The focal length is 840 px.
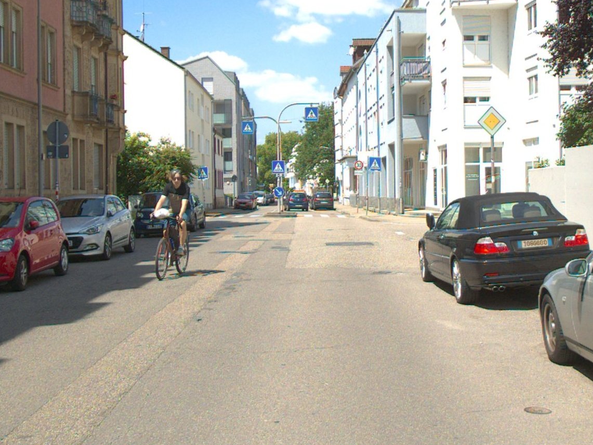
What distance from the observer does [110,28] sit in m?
34.7

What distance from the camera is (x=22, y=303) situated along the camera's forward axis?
11974 mm

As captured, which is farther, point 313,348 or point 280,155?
point 280,155

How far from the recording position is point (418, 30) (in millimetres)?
45334

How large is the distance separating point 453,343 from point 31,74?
21554mm

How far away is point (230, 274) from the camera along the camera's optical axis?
49.4 ft

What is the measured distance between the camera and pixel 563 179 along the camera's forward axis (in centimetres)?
1684

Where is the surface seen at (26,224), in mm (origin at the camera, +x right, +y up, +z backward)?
(-4472, -36, -14048)

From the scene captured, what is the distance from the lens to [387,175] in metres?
49.9

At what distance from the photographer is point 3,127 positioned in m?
23.9

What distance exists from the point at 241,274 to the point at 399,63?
32182 mm

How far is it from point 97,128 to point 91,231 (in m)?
16.4

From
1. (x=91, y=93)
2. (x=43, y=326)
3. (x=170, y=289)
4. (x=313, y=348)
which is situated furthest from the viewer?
(x=91, y=93)

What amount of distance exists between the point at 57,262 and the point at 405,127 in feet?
106

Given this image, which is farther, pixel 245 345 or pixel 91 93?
pixel 91 93

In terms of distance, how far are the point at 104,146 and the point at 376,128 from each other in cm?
2575

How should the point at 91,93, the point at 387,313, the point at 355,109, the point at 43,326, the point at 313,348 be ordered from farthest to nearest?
the point at 355,109
the point at 91,93
the point at 387,313
the point at 43,326
the point at 313,348

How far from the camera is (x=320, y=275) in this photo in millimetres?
15082

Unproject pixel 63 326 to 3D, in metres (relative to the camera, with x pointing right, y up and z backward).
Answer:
(-2.62, -1.12, -9.57)

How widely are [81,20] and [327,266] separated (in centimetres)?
1866

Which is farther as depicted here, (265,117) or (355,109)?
(355,109)

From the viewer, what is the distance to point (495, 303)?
11.1 m

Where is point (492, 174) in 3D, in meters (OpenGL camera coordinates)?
(9.91, 2.30, -42.11)
